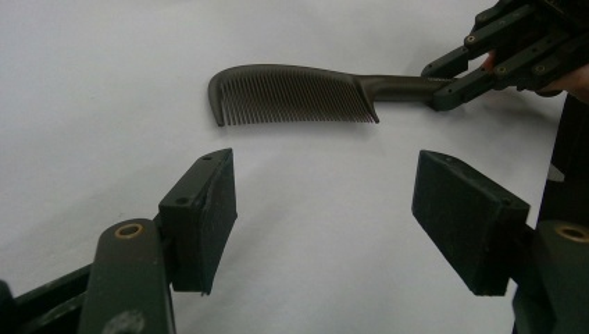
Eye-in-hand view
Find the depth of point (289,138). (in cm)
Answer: 18.6
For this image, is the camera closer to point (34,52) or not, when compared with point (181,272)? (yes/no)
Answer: no
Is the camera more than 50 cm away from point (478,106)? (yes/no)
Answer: no
